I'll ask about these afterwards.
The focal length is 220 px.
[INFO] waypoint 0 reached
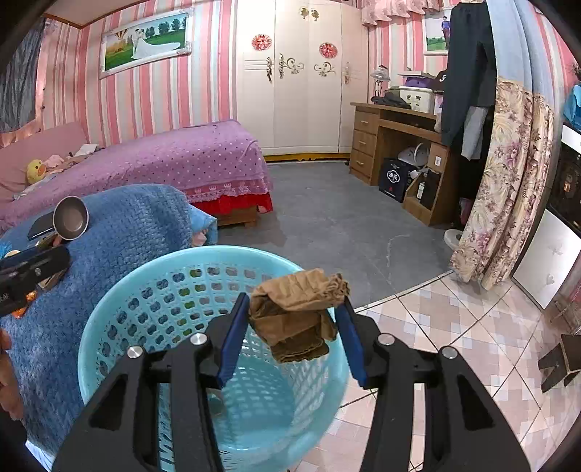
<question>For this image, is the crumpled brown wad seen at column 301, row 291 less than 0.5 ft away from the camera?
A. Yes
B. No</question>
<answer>A</answer>
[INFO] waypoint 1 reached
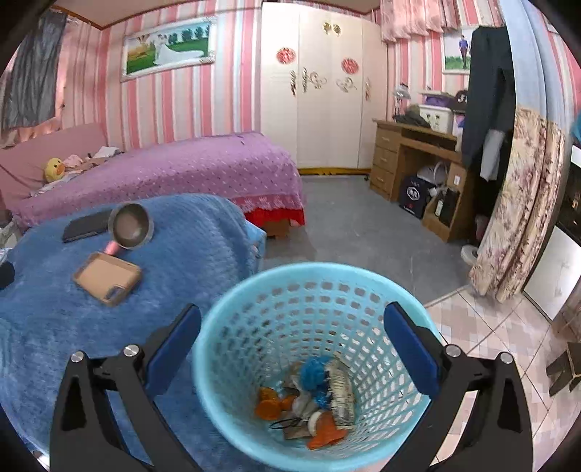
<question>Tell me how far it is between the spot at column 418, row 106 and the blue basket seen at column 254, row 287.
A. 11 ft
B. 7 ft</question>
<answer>B</answer>
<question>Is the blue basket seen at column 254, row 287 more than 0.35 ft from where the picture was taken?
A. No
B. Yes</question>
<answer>B</answer>
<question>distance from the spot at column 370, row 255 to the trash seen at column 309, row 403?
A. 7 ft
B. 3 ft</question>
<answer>B</answer>
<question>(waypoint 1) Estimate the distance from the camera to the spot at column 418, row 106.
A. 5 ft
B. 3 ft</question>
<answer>A</answer>
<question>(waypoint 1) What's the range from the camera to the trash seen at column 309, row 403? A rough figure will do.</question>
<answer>1 ft</answer>
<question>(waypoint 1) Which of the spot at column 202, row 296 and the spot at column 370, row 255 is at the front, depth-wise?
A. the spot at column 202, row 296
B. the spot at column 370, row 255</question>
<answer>A</answer>
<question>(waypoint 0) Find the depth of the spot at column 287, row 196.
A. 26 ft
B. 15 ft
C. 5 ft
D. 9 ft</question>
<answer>C</answer>
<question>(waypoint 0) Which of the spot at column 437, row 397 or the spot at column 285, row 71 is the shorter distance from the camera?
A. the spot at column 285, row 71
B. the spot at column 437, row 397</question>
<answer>B</answer>
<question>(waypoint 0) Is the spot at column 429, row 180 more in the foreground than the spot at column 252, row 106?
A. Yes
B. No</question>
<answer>A</answer>
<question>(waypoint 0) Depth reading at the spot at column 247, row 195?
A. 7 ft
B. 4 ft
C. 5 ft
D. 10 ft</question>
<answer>B</answer>
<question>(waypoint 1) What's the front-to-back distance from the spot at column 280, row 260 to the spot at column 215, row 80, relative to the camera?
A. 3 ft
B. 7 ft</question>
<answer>A</answer>
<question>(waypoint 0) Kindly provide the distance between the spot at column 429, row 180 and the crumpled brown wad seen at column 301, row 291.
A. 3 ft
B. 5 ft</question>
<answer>B</answer>
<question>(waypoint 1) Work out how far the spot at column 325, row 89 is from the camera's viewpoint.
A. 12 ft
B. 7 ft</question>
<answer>B</answer>
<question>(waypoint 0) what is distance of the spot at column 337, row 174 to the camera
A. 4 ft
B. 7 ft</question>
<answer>B</answer>
